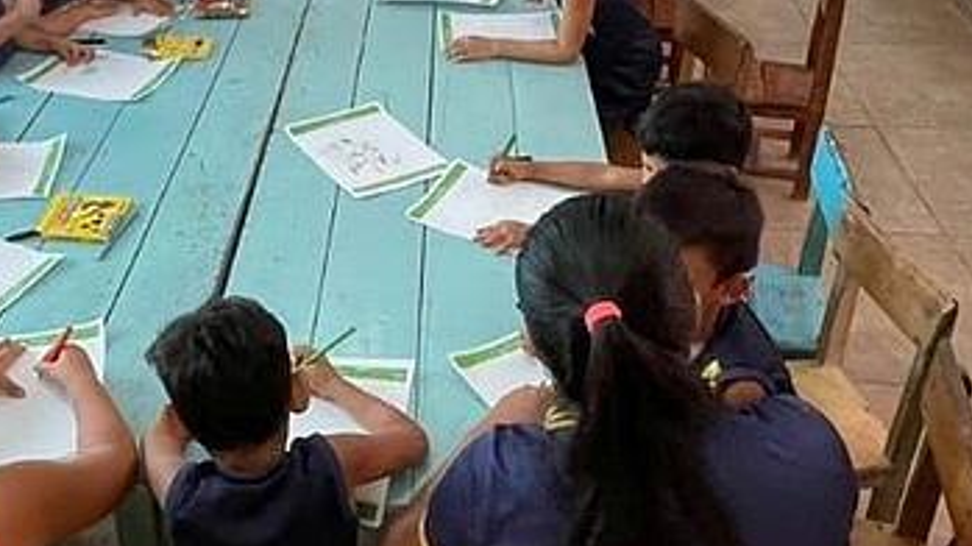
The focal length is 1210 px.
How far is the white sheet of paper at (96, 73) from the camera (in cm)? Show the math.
Opposite edges: (32, 69), (159, 84)
Actual size ≈ 25.2 cm
Size in pixels = √((159 − 32)² + (84 − 69)²) = 128 px
Depth = focal length × actual size ÷ size in pixels = 1210 × 25.2 ÷ 128 = 238.2 cm
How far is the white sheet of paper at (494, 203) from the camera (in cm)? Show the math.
Opposite edges: (407, 211), (577, 192)
Actual size ≈ 28.5 cm
Size in pixels = √((577 − 407)² + (211 − 192)²) = 171 px
Depth = focal length × actual size ÷ size in pixels = 1210 × 28.5 ÷ 171 = 201.7 cm
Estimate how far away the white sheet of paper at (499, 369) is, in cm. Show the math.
Opposite edges: (449, 357), (550, 384)
Actual size ≈ 14.1 cm
Size in pixels = √((550 − 449)² + (384 − 357)²) = 105 px
Depth = focal length × actual size ÷ size in pixels = 1210 × 14.1 ÷ 105 = 162.5 cm
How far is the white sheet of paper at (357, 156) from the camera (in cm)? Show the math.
Opposite edges: (286, 129), (447, 164)
Actual size ≈ 29.5 cm
Size in pixels = √((447 − 286)² + (164 − 129)²) = 165 px
Depth = focal length × actual size ÷ size in pixels = 1210 × 29.5 ÷ 165 = 216.3 cm
